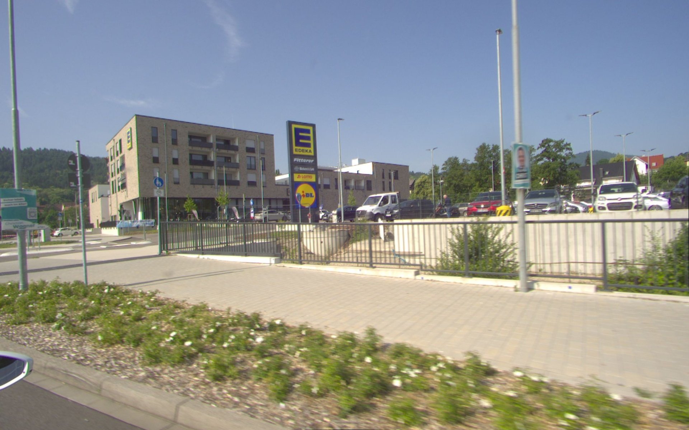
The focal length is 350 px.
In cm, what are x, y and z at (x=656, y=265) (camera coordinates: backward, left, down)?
(-1007, -892, 122)

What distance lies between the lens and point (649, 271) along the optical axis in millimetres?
10251

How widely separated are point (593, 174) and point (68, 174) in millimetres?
34493

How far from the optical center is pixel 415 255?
690 inches

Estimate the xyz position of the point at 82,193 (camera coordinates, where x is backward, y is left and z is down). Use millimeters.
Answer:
(-7915, 5899, -608)

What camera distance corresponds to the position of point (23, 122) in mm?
7370

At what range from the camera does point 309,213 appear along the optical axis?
26879 mm

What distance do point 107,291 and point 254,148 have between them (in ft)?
206

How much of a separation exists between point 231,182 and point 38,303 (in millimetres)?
59931

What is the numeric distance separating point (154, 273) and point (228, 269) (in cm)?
205

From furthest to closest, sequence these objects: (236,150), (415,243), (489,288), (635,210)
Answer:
(236,150)
(415,243)
(635,210)
(489,288)

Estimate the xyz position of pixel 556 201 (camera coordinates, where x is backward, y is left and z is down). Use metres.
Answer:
(-14.04, -8.43, -0.75)

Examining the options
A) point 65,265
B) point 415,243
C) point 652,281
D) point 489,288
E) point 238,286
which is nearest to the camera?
point 489,288

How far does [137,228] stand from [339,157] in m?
39.3

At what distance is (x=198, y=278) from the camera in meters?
9.22

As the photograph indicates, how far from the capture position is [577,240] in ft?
44.8

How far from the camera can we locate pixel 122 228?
50813 millimetres

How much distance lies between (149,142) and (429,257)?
53.0m

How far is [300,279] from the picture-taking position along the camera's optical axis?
28.7ft

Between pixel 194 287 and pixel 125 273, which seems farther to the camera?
pixel 125 273

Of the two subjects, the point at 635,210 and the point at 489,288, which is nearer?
the point at 489,288

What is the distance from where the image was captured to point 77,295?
22.3ft

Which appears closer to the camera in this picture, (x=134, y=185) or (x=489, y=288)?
(x=489, y=288)
